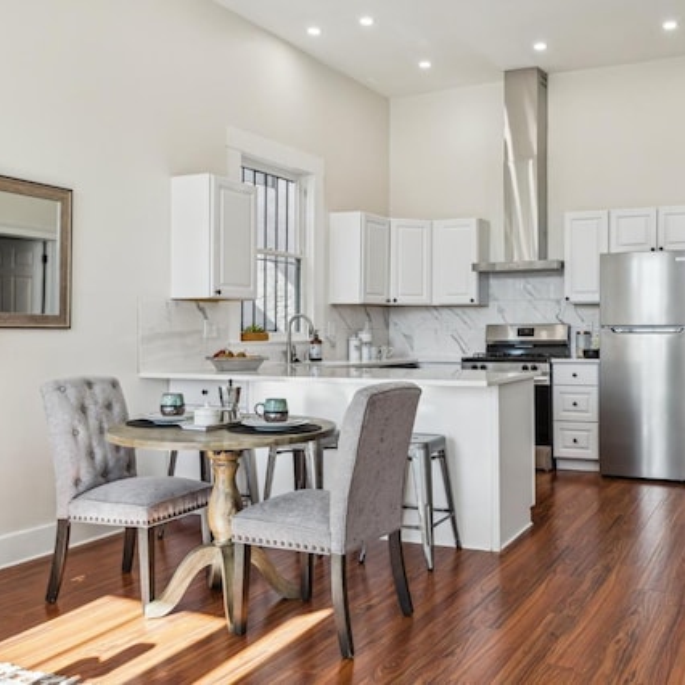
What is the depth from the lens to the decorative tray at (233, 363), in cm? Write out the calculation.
Opposite edges: (208, 360), (265, 359)
True size across the line of sight ≈ 33.6 cm
Apparent size = √((265 - 208)² + (360 - 359)²) = 57 px
Focal length ≈ 800 px
Distance from the camera = focal length × true size / apparent size = 800 × 33.6 / 57 = 471.6 cm
